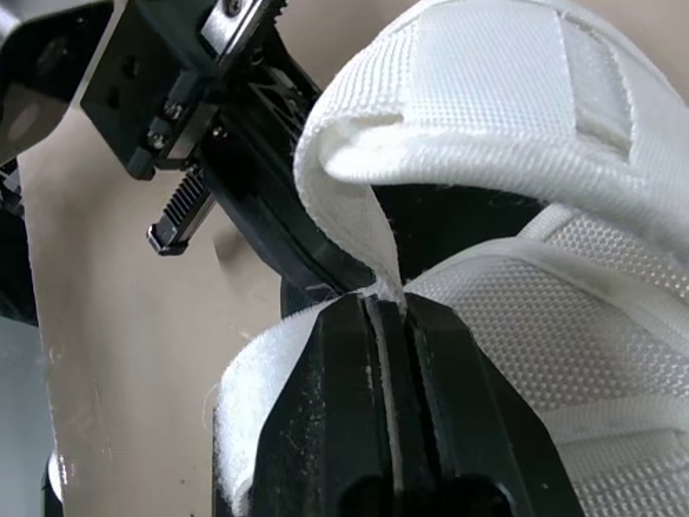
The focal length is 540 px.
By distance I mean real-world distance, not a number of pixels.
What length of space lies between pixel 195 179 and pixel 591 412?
0.13 metres

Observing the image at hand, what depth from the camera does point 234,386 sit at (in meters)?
0.10

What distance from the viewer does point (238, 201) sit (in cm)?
14.9

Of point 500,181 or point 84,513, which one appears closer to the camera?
point 500,181

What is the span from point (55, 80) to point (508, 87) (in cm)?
9.9

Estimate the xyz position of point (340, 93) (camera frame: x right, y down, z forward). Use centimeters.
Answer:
(-0.1, -2.2, 7.3)

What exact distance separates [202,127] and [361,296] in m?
0.09

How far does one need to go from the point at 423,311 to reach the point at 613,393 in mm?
35

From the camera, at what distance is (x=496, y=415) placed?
0.06 m

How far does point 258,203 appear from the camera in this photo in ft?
0.48

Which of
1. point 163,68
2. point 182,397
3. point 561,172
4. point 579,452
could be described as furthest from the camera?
point 182,397

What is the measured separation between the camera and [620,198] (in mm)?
64

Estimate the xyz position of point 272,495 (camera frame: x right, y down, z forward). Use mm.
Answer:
(-7, 24, 55)

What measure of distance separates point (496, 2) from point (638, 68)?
0.03 m

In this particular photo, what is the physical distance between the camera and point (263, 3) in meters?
0.13

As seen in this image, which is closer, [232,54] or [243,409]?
[243,409]

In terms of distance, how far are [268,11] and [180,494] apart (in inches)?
5.96

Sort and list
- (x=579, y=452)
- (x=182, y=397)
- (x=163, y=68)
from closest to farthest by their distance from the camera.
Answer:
1. (x=579, y=452)
2. (x=163, y=68)
3. (x=182, y=397)

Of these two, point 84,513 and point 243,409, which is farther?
point 84,513

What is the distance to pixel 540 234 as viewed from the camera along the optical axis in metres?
0.11

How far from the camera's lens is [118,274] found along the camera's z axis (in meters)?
0.23

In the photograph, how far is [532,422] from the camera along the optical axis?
0.06m

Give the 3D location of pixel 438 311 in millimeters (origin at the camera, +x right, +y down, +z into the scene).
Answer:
(14, 8, 79)
